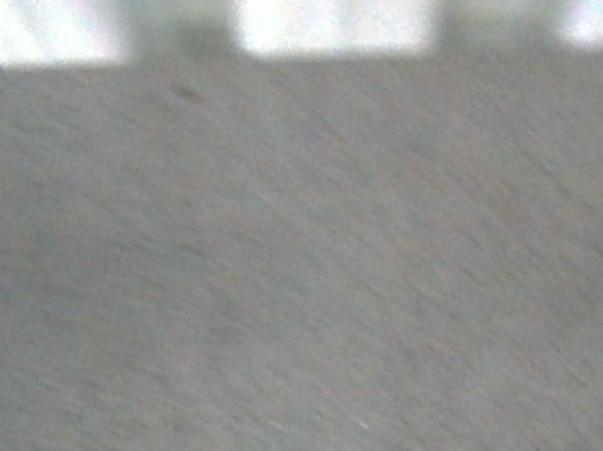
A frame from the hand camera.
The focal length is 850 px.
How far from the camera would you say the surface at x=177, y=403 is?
0.404 meters.
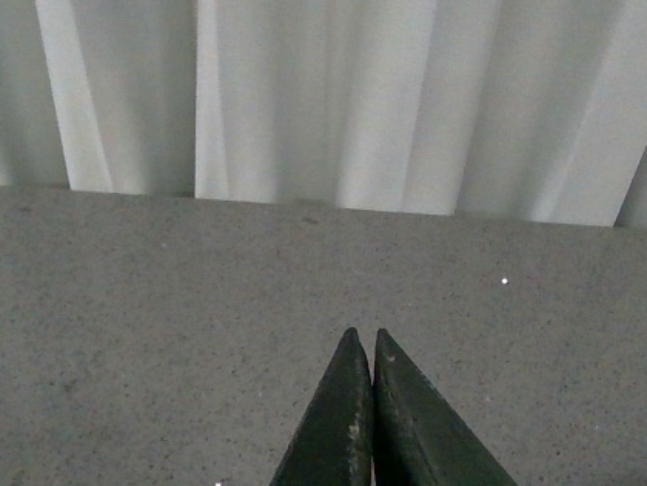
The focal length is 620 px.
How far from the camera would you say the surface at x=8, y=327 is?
0.477 meters.
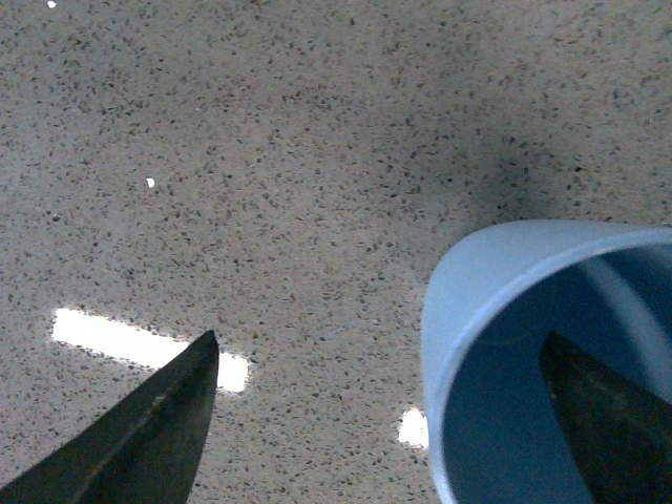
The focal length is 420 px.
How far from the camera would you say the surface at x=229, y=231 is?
0.186 meters.
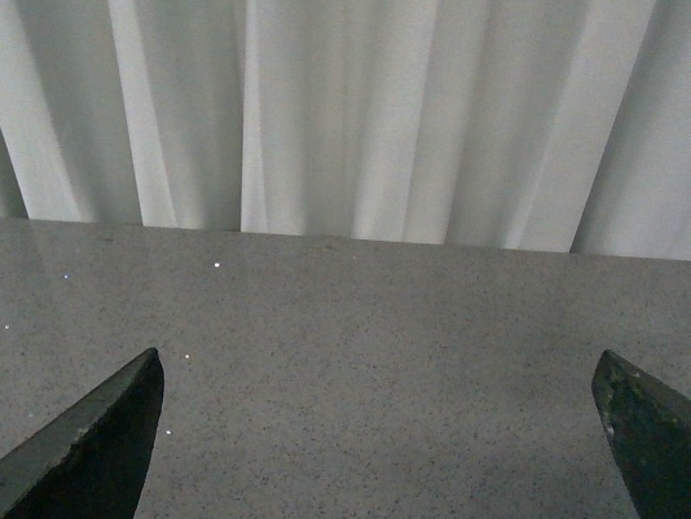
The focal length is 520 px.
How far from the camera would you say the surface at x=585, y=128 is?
0.590 meters.
